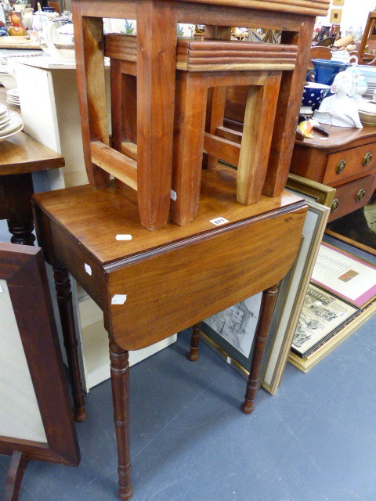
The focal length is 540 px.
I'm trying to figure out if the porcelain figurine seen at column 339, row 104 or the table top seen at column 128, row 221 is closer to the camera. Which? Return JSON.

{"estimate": "table top"}

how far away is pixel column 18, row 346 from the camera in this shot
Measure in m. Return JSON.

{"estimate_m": 1.28}

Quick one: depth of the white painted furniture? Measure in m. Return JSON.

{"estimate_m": 1.46}

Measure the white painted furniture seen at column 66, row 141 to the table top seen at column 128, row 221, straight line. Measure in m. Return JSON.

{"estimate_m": 0.36}

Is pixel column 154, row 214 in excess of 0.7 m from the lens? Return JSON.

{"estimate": true}

